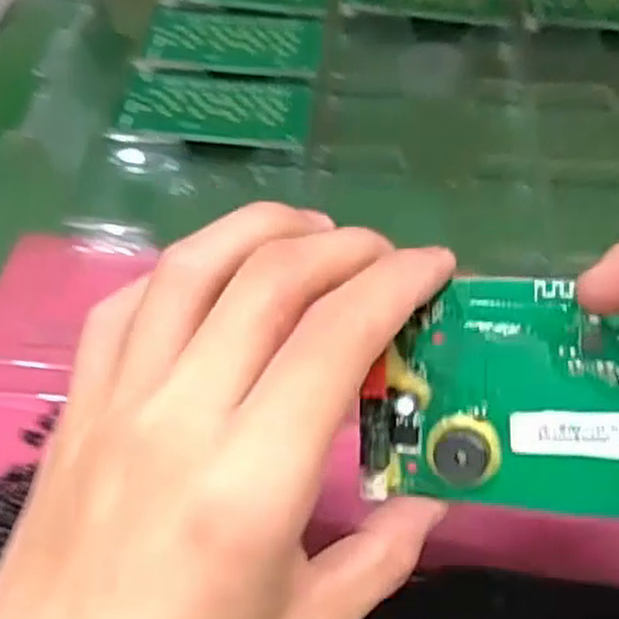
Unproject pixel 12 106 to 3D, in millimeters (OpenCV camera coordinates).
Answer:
(-168, -114, 459)

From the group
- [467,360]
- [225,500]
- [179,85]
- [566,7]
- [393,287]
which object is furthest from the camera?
[566,7]

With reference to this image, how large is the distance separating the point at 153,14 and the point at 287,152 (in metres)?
0.162

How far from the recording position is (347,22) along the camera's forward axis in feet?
1.700

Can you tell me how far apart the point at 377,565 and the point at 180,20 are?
41.2 cm

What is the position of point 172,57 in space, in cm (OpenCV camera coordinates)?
(-8.2, -15.0, 49.1)

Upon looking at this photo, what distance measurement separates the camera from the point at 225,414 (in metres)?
0.166

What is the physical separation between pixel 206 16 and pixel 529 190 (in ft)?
0.778

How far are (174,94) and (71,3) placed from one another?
13.9 centimetres

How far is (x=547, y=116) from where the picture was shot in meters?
0.464

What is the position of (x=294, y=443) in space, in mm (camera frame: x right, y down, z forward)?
(-3, 27, 162)

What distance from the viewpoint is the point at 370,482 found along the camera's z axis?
218mm

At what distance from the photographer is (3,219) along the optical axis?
1.316ft

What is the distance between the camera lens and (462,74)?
1.603ft

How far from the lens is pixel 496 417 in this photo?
0.211 meters

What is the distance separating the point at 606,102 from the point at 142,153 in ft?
0.866

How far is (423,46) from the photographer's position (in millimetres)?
508

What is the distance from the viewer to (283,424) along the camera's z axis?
6.42 inches

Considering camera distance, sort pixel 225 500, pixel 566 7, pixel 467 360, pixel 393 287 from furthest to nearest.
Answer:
1. pixel 566 7
2. pixel 467 360
3. pixel 393 287
4. pixel 225 500

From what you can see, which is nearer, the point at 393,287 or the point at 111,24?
the point at 393,287

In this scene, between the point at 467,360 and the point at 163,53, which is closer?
the point at 467,360

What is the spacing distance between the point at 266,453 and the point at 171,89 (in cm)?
35.2

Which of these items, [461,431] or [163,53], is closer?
[461,431]
